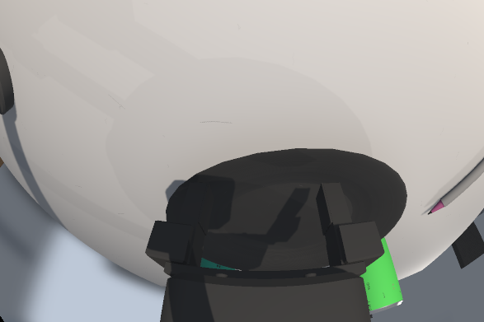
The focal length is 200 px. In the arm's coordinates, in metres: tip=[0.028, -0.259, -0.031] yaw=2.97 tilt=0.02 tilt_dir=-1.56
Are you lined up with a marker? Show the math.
Marker: at (468, 179)
Spot straight below the gripper: (265, 174)
Offset right in the picture ≈ 0.266 m
Offset up in the picture ≈ -0.029 m
Picture right, in the arm's axes = (cos(yaw), sin(yaw)) = (cos(2.97), sin(2.97)) = (-0.985, 0.171)
Picture up, in the arm's axes = (-sin(yaw), cos(yaw)) = (-0.171, -0.985)
Move = offset right × picture right + offset up × picture up = 0.266 × (-0.985, 0.171) + (-0.029) × (-0.171, -0.985) = (-0.257, 0.074) m
Goal = tip + move = (0.028, -0.259) + (-0.257, 0.074) = (-0.229, -0.185) m
Distance to move = √((-0.257)² + 0.074²) = 0.267 m
Lined up (within 0.02 m)? 0.267 ≥ 0.02, so no
